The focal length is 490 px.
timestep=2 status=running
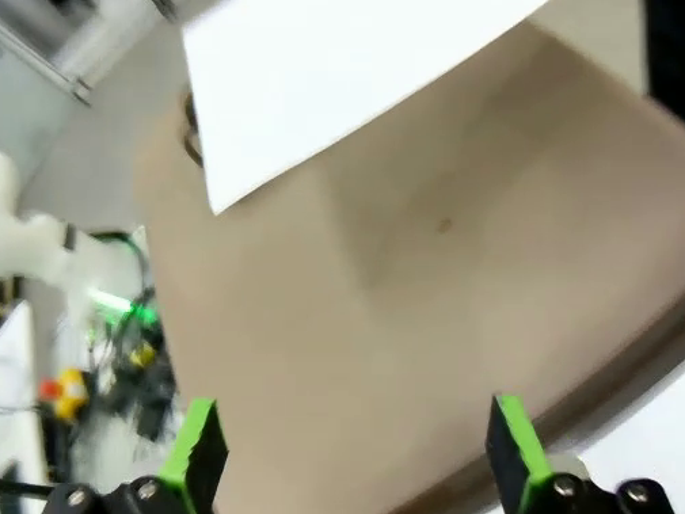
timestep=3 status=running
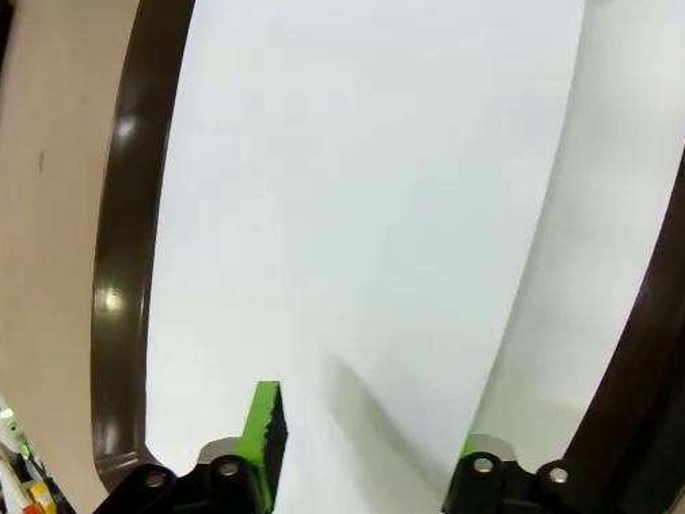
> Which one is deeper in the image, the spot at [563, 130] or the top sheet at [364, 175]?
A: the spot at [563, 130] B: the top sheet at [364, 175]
B
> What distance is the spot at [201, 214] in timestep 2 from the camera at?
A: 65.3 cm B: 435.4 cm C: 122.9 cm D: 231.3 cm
A
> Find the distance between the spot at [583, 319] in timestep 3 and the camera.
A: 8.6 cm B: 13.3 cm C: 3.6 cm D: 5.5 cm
B
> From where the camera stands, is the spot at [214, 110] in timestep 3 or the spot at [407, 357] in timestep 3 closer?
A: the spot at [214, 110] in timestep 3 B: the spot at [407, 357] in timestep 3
B
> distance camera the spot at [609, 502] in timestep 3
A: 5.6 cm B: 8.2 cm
B
